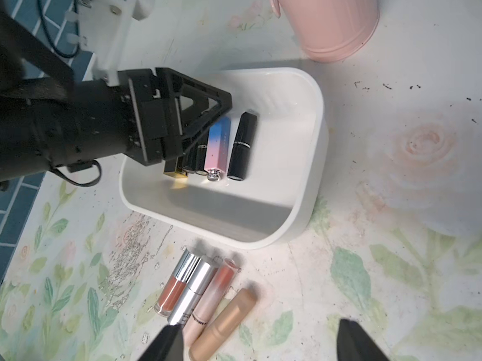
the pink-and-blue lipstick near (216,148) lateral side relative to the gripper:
Left
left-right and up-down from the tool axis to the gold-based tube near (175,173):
Left by 106 millimeters and down by 82 millimeters
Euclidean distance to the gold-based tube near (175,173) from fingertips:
307 millimeters
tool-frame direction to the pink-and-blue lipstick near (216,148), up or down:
Down
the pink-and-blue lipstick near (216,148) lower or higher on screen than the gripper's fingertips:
Higher
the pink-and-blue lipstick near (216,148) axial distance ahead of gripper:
262 millimeters
